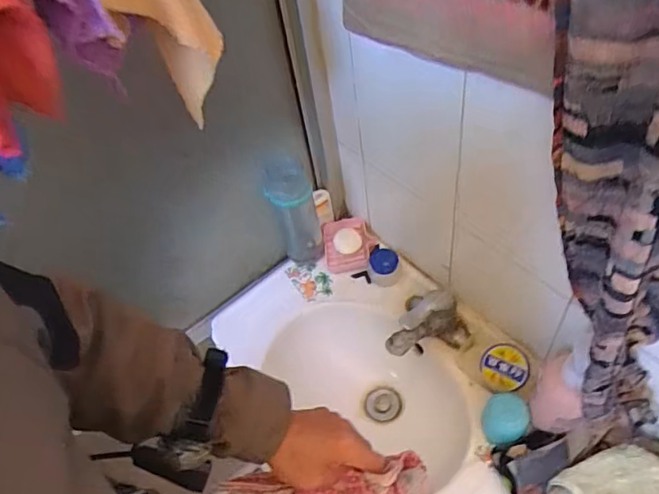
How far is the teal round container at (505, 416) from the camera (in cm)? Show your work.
Endpoints: (504, 392), (504, 445)
Real size ~ 7.4 cm
Size in the image = 445 - 392 = 53 px
Focal length ~ 540 px
Depth = focal length * real size / size in the image = 540 * 7.4 / 53 = 75.4 cm
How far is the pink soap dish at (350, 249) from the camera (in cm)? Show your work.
Endpoints: (351, 217), (350, 273)
Real size ~ 10.3 cm
Size in the image = sqrt((351 - 350)**2 + (273 - 217)**2) = 56 px
Depth = focal length * real size / size in the image = 540 * 10.3 / 56 = 99.3 cm
